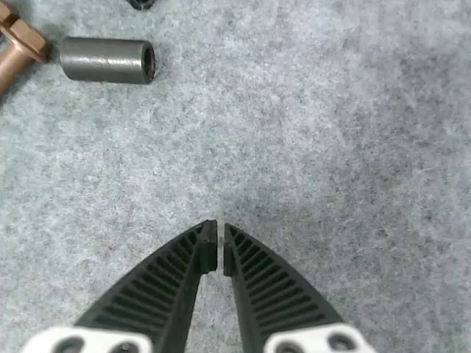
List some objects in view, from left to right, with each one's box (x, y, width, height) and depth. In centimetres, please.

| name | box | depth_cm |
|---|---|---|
| copper bolt | [0, 19, 49, 75] | 13.6 |
| dark metal cylinder | [60, 37, 96, 47] | 13.5 |

